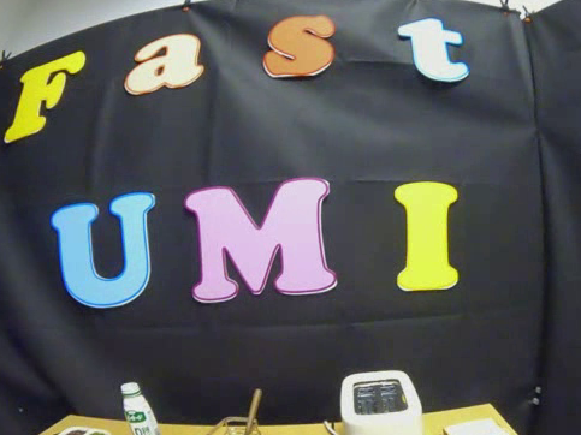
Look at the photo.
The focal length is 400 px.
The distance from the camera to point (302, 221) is 1007 millimetres.
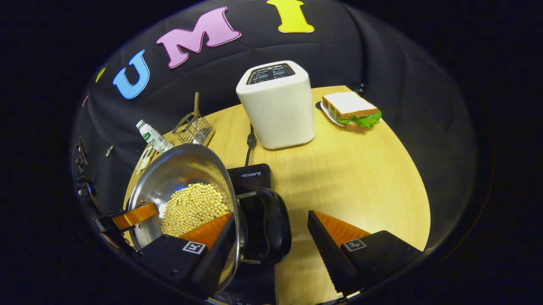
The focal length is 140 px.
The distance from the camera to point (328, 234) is 86 millimetres.
